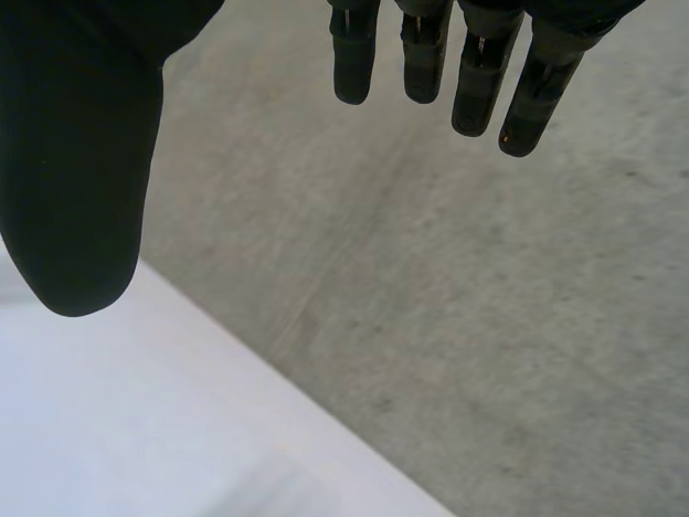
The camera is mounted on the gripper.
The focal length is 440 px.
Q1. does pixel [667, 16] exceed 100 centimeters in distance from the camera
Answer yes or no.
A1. no

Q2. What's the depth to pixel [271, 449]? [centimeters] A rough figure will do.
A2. 59 centimeters

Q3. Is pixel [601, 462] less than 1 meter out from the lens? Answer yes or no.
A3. yes

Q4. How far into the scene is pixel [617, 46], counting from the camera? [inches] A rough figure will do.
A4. 24 inches

